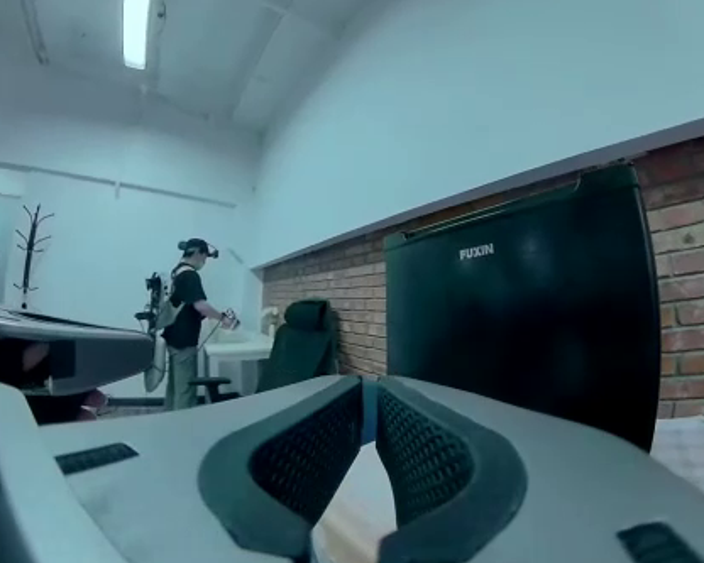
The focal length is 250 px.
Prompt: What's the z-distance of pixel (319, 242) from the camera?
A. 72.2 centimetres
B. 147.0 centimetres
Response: B. 147.0 centimetres

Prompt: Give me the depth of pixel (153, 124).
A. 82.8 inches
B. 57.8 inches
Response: A. 82.8 inches

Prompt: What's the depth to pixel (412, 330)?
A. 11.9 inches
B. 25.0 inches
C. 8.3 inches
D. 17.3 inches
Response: D. 17.3 inches

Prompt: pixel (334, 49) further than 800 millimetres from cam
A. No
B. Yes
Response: B. Yes

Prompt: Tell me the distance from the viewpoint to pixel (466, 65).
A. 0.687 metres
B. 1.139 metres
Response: A. 0.687 metres

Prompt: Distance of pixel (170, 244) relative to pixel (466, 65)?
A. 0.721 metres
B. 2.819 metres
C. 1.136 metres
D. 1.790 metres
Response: B. 2.819 metres

